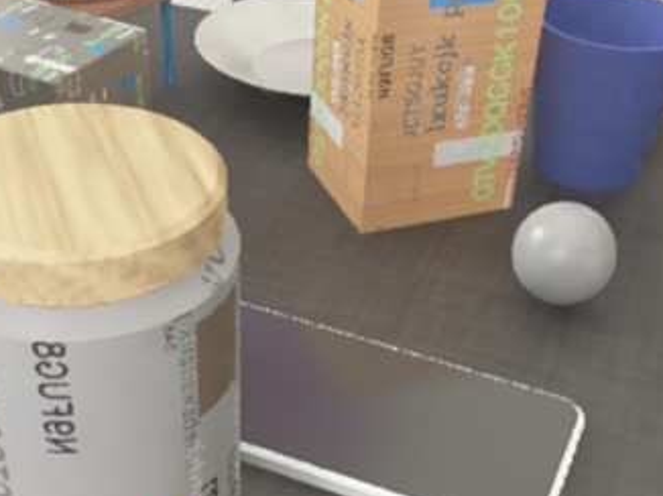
Seen from the camera, the phone at pixel 403,429 lies at a depth of 39.5 cm.
Along the camera's viewing axis, point 458,352 is 44.7 cm out.
The photo places the cup at pixel 603,86 at a depth of 52.2 cm.
The ball at pixel 564,253 sits 45.1 cm from the camera.
distance from the phone at pixel 403,429 to the ball at pixel 564,253 is roughly 10.8 cm
The distance from the camera to point 623,310 is 47.7 cm.
In this image, the depth of point 118,25 is roughly 52.7 cm.
